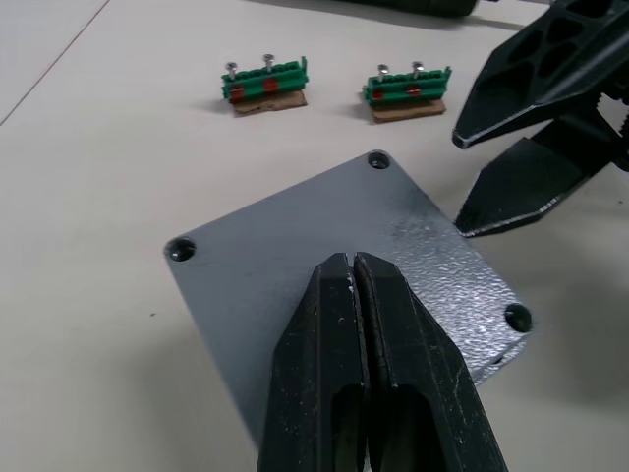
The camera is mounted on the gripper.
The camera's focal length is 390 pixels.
est. distance the spot at pixel (124,384) to the grey lid seen at (286,256): 8.4 centimetres
camera-to-spot at pixel (283,295) distance: 10.2 centimetres
dist the spot at pixel (458,27) to the spot at pixel (306,118): 14.1 centimetres
farther target (the spot at pixel (306,118), the spot at pixel (474,121)): the spot at pixel (306,118)
closest to lens, the spot at pixel (229,257) or the spot at pixel (458,27): the spot at pixel (229,257)
depth reading for the grey lid seen at (286,256): 10.8 centimetres
less depth (the spot at pixel (439,242) vs the spot at pixel (124,384)): the spot at pixel (439,242)
